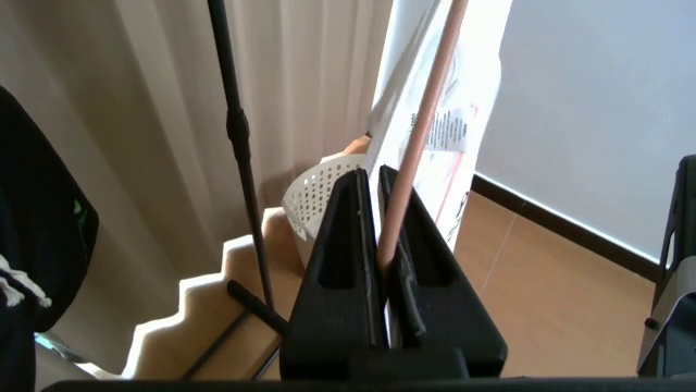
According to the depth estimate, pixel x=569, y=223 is 1.426m from the camera.
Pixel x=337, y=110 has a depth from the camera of 1.366m.
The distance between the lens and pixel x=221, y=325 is 1.112m.
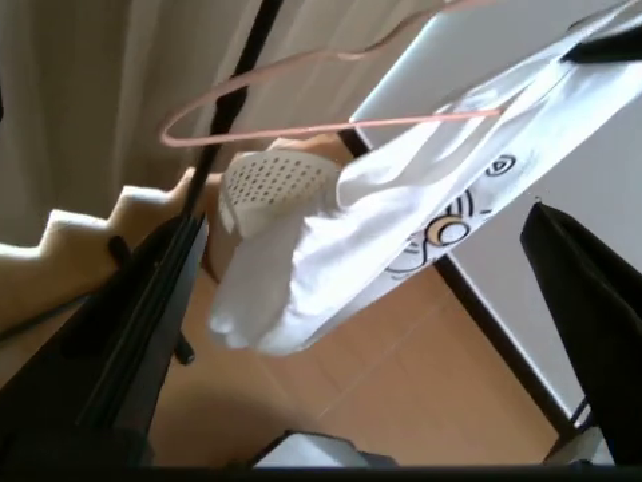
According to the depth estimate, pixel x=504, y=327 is 1.613m from the camera.
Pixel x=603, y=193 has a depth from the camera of 1.214m.
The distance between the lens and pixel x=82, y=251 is 1.146m.
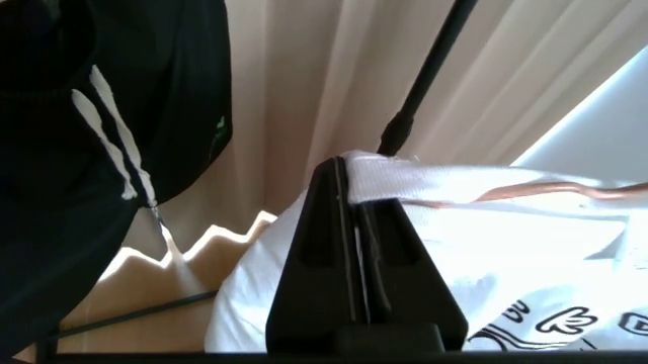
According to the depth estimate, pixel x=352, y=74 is 0.667m from the camera.
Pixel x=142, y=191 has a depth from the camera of 0.347m.
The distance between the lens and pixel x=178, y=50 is 0.367m.
